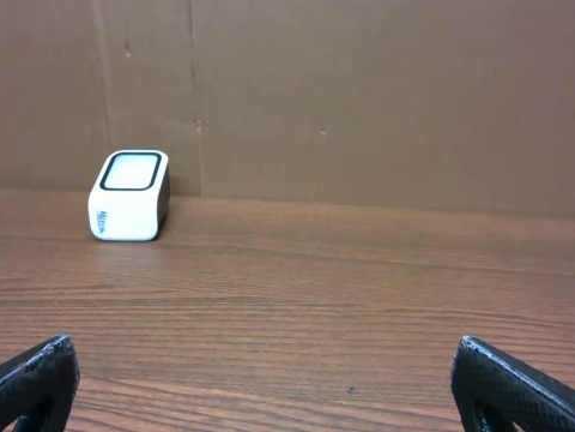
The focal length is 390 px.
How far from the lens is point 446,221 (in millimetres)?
591

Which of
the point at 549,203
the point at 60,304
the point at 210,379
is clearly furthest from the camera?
the point at 549,203

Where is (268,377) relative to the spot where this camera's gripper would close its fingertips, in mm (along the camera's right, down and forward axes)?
(-9, 97, 221)

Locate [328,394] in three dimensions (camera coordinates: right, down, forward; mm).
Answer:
(32, 139, 305)

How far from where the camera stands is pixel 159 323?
365 millimetres

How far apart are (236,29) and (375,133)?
249 mm

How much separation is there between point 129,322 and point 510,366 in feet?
1.163

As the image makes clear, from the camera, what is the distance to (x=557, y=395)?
6.8cm

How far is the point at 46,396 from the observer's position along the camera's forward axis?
0.079 m

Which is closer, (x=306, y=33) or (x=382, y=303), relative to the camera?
(x=382, y=303)

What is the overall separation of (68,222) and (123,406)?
350 mm

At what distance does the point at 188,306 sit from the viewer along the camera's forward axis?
38.9cm

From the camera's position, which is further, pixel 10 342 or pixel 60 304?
pixel 60 304

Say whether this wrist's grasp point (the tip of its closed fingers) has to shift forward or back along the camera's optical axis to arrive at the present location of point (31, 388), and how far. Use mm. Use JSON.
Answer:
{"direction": "back", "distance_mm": 21}

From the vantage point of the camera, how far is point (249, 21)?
0.529 metres

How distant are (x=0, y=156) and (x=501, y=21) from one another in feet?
2.614

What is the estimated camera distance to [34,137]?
617mm

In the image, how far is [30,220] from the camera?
541mm

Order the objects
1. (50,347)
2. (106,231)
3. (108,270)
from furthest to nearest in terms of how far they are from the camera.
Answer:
1. (106,231)
2. (108,270)
3. (50,347)

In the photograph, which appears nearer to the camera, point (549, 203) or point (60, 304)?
point (60, 304)

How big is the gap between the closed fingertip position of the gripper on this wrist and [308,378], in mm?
244

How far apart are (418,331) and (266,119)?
36.4 cm

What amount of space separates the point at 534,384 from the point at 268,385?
0.266 m

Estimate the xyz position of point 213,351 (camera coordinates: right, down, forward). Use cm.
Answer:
(-6.5, 11.8, 33.8)

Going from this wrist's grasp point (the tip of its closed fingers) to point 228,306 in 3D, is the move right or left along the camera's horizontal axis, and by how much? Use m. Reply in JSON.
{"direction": "left", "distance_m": 0.054}

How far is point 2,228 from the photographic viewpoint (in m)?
0.516

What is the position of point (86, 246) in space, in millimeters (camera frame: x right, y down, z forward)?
(-259, 39, 483)
